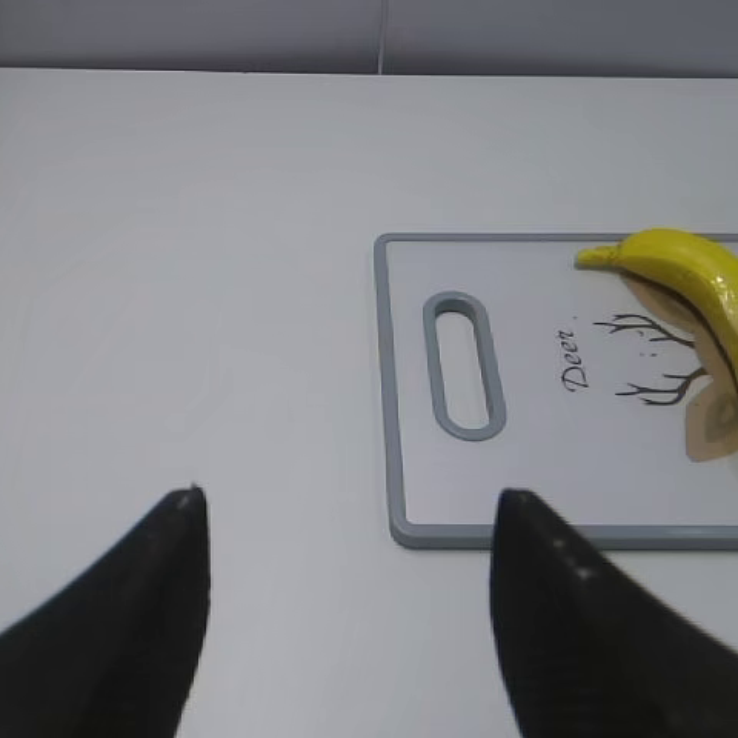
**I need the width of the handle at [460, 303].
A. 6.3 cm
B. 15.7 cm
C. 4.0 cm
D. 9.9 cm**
C.

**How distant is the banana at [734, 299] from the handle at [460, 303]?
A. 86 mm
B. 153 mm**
B.

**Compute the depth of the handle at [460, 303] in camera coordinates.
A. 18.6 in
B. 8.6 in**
A.

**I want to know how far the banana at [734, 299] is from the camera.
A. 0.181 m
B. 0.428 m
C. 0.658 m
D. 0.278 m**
B.

